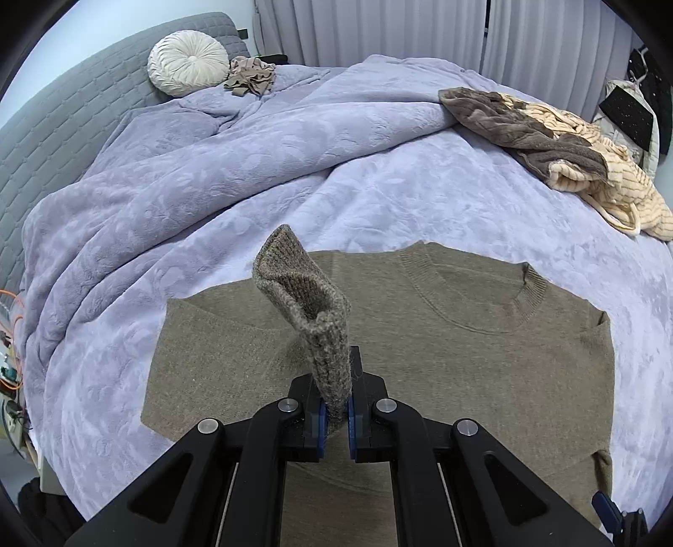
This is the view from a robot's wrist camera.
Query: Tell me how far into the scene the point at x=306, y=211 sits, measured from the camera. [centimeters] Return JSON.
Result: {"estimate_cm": 32.9}
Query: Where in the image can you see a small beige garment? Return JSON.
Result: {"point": [250, 78]}
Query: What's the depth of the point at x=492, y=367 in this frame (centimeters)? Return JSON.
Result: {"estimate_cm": 20.7}
